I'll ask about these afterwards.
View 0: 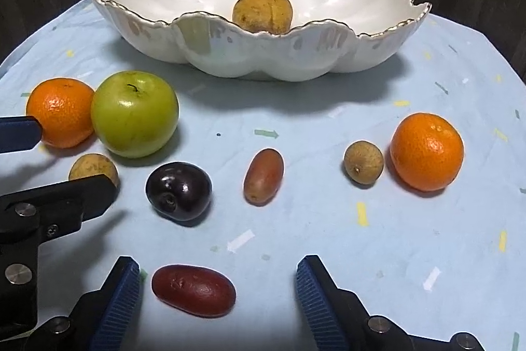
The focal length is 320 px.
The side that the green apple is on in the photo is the left.
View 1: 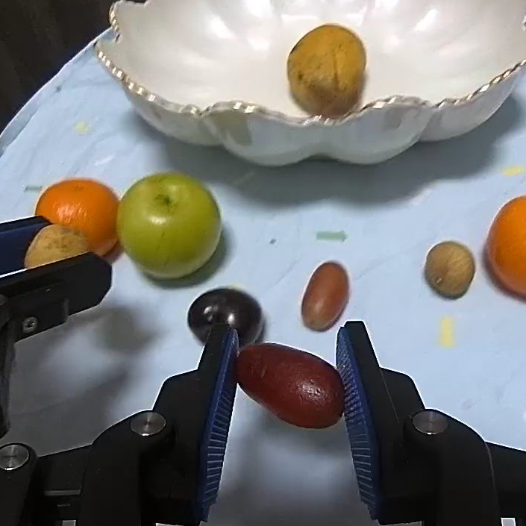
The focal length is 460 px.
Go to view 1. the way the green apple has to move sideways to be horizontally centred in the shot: right.
